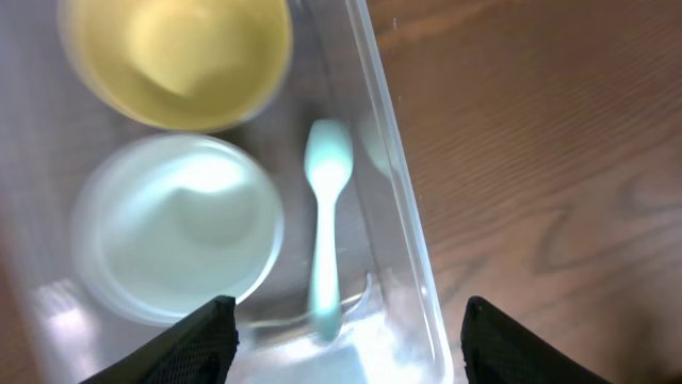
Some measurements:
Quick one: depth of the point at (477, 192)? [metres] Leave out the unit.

0.291

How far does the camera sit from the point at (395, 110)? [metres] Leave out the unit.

0.279

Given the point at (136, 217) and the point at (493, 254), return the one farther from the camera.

point at (493, 254)

